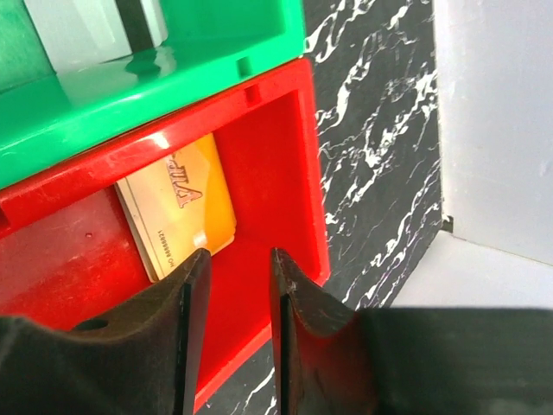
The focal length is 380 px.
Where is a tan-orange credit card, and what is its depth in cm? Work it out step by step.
Position in the image: (180, 203)
Edge pixels: (130, 228), (227, 191)
Apparent size = √((227 − 130)² + (228 − 191)²) = 104 px
True size ≈ 6.0 cm
Depth = focal length × true size ÷ apparent size = 380 × 6.0 ÷ 104 = 21.9 cm
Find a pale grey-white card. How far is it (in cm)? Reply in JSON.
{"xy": [76, 30], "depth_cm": 15.5}
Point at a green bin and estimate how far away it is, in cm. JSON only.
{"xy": [149, 78], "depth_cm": 11.4}
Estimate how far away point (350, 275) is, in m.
0.401
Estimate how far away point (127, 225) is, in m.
0.197
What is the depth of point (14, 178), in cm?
8.9
